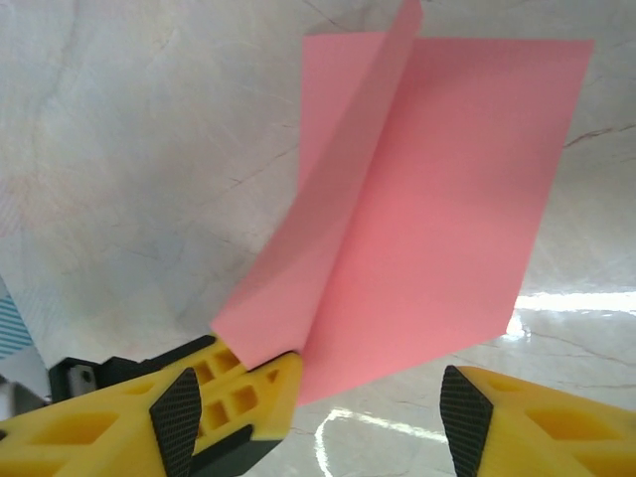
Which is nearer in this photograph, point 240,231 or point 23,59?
point 240,231

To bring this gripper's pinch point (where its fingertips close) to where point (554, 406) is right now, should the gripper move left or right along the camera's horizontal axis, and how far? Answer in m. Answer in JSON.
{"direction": "right", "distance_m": 0.042}

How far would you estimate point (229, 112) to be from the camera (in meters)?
0.19

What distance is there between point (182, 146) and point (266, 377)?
13.4cm

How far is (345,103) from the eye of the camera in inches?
6.02

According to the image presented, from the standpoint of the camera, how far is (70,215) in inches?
13.39

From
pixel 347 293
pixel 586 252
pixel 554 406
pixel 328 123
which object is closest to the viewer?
pixel 554 406

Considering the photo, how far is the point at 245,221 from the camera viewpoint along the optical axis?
21.0 cm

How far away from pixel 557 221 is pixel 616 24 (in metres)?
0.06

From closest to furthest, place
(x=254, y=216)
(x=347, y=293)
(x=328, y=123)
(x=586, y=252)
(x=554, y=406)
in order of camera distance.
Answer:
(x=554, y=406) → (x=586, y=252) → (x=328, y=123) → (x=347, y=293) → (x=254, y=216)

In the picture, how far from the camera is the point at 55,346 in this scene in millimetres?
513

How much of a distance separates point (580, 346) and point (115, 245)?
306mm

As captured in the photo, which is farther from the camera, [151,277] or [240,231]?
[151,277]

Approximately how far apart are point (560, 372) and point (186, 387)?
0.13 metres

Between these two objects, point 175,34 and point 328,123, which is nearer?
point 328,123

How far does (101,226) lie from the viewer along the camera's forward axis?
1.023 feet

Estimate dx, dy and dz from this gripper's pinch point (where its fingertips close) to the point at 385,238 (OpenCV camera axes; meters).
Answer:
(0.028, -0.036, 0.069)

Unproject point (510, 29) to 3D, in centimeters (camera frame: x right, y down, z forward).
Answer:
(5.8, -6.2, 11.4)

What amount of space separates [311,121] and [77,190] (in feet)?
0.80

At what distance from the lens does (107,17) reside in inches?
8.55

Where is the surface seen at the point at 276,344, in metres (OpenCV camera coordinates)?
(-0.015, 0.044, 0.165)

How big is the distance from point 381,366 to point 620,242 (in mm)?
110

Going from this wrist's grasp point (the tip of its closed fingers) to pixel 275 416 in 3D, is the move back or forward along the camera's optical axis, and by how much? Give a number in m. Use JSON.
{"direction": "forward", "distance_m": 0.070}

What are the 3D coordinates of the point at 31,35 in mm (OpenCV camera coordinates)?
(-197, -143, 271)

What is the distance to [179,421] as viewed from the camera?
0.272ft

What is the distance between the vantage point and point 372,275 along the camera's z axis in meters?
0.17

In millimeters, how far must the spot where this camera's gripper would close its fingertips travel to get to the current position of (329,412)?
149
